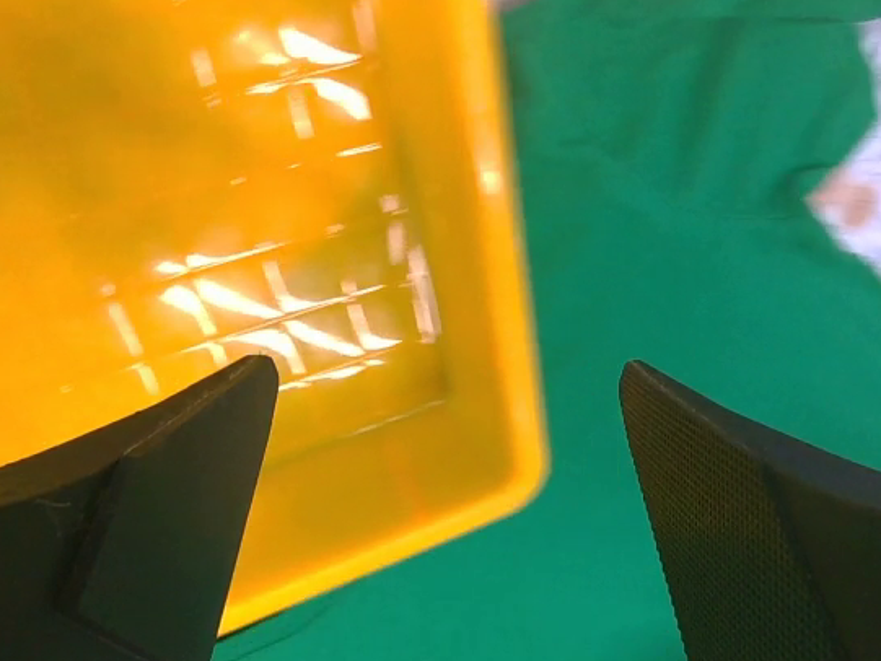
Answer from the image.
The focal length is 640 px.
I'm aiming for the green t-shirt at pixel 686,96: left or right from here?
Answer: Right, no doubt.
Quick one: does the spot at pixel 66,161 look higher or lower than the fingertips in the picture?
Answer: The spot at pixel 66,161 is higher in the picture.
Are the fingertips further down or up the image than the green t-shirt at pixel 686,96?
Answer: In the image, the fingertips appear further down.
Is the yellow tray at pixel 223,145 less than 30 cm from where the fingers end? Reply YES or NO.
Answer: YES
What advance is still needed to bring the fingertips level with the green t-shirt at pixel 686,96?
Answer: It's 16.1 cm.
